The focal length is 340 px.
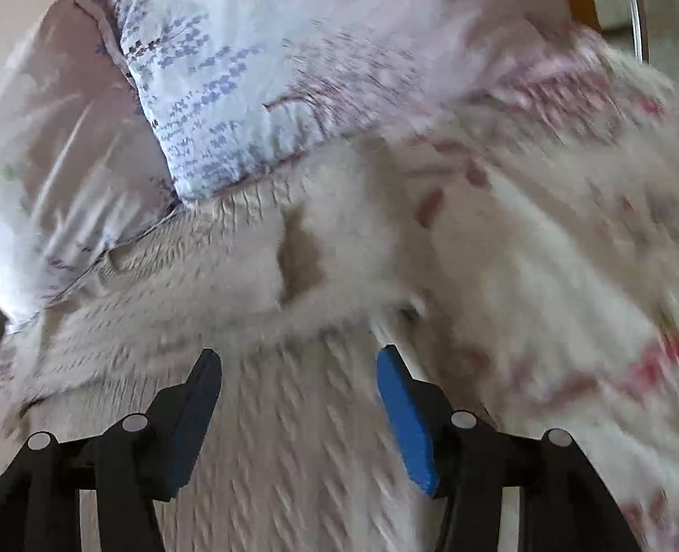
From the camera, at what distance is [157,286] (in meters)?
0.286

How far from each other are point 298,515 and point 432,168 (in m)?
0.224

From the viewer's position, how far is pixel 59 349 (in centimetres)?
31.2

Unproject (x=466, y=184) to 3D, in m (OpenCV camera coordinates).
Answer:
(0.083, -0.058, 0.206)

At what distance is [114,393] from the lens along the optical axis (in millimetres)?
227

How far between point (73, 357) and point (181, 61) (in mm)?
330

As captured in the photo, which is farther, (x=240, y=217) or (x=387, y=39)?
(x=240, y=217)

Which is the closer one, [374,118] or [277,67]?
[277,67]

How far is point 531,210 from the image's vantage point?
0.568 ft

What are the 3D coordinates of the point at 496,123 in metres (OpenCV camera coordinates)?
(0.124, -0.115, 0.228)

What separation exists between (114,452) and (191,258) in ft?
0.816

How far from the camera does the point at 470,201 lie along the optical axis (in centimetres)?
19.6

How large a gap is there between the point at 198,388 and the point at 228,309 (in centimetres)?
13.7

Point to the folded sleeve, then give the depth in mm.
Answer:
(212, 289), 246 mm

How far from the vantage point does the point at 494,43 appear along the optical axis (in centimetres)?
21.2

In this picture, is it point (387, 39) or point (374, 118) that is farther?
point (374, 118)

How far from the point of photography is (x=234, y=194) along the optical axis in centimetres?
31.0

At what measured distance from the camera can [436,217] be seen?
20.2 cm
